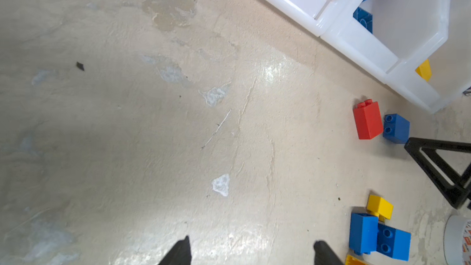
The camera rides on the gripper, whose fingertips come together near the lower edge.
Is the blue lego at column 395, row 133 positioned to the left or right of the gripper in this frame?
right
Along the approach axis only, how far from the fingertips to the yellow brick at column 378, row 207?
14 centimeters
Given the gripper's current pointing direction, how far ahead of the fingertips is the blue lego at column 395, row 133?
20 centimeters
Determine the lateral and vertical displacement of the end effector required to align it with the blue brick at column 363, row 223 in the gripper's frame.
right by 13 centimeters; down by 11 centimeters
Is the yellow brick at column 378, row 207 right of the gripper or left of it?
right
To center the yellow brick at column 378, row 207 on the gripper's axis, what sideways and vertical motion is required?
right by 16 centimeters; down by 11 centimeters
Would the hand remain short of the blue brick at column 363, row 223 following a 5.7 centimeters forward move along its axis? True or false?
true
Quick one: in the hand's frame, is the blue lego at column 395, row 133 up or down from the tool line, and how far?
down by 5 centimeters
